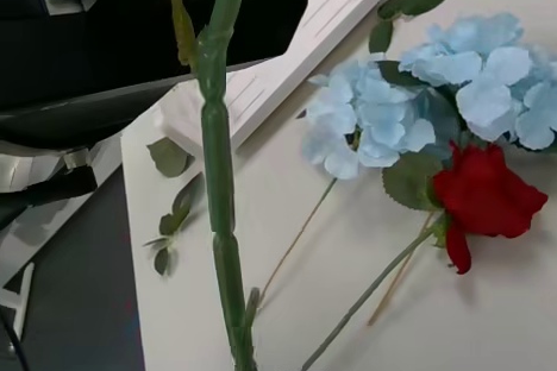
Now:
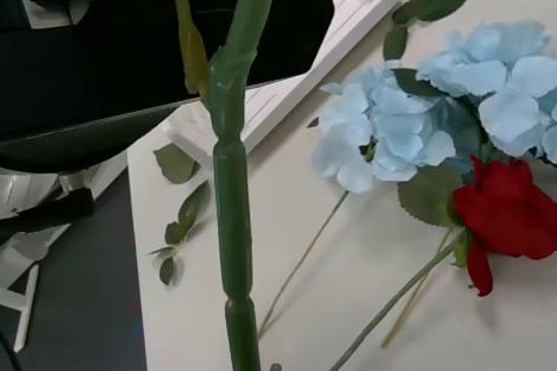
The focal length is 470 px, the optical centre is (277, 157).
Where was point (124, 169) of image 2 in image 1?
[118, 166]
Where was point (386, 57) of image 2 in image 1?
[371, 50]
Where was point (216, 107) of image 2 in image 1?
[203, 75]
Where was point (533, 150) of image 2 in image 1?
[507, 135]
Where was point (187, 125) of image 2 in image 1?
[180, 118]
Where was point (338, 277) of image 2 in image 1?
[327, 261]
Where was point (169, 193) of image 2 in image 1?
[163, 186]
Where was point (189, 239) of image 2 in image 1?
[183, 230]
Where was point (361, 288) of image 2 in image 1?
[348, 271]
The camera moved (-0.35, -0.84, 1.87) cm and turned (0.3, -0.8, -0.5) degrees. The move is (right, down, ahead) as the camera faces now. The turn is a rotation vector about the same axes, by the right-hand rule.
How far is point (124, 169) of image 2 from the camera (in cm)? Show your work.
Match in image 1: (118, 166)
Lens distortion: small
Corrected for the turn = (118, 166) rotated by (-0.3, 0.8, 0.5) degrees = (125, 167)
Parallax in y = 167 - 169 = -2 px, too small to triangulate
Depth by eye ≈ 284.1 cm
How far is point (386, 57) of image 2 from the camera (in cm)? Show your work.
Match in image 1: (371, 50)
Lens distortion: small
Corrected for the turn = (371, 50) rotated by (-0.3, 0.8, 0.5) degrees = (379, 53)
Parallax in x = 379 - 386 = -7 px, too small to triangulate
Depth by eye ≈ 57.1 cm
